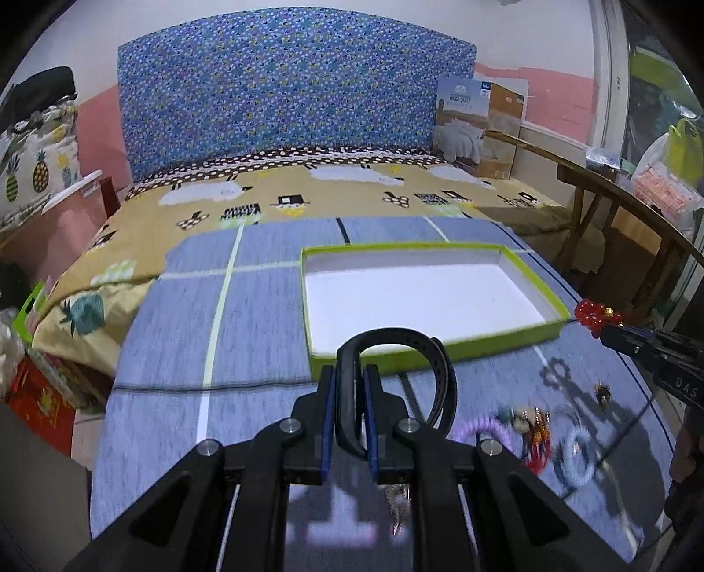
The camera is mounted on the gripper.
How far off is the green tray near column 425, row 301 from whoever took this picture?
11.0 in
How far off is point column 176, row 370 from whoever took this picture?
7.6 in
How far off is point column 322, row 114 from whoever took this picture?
43.8 in
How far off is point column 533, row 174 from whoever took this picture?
42.4 in
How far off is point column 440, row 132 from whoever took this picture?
48.7 in
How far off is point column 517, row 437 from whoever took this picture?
6.4 in
